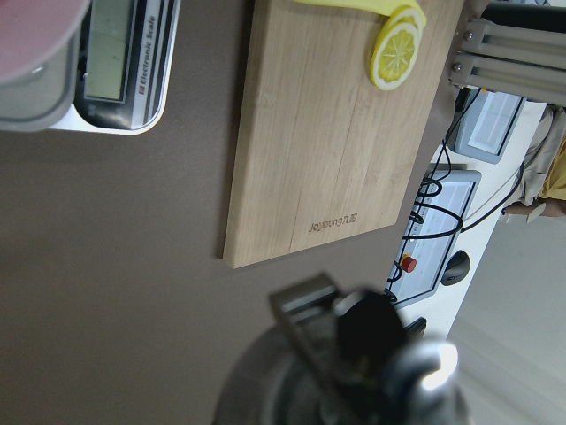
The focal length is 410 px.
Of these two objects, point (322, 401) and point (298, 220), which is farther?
point (298, 220)

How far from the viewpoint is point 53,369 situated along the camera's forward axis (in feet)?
0.96

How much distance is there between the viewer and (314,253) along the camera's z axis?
44.1cm

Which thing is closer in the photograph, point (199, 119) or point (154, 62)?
point (154, 62)

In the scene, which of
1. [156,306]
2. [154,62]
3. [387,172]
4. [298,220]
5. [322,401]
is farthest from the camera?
[387,172]

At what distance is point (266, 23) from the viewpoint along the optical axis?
0.27 metres

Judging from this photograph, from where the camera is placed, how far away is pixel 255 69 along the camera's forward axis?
28.3cm

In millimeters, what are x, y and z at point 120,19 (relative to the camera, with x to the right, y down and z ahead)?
(-83, -97, 208)

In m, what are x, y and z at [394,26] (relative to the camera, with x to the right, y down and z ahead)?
(0.090, -0.150, 0.332)

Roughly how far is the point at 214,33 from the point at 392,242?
1.232 ft

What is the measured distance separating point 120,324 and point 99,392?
65 millimetres

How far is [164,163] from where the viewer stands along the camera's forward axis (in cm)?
28.1

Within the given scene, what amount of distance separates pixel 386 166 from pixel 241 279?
191 millimetres

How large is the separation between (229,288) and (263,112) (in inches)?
6.58

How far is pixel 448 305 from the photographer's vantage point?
3.792 ft

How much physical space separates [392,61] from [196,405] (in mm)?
382

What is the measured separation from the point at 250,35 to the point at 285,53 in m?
0.03

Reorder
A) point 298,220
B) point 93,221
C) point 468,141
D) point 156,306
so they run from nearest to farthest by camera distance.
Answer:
point 93,221 < point 156,306 < point 298,220 < point 468,141

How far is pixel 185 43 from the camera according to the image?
25.6cm

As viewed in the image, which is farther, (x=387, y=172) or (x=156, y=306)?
(x=387, y=172)

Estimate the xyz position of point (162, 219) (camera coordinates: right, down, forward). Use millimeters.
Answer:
(-89, 6, 298)

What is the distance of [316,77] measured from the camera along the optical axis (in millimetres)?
316

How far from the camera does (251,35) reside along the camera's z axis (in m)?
0.28
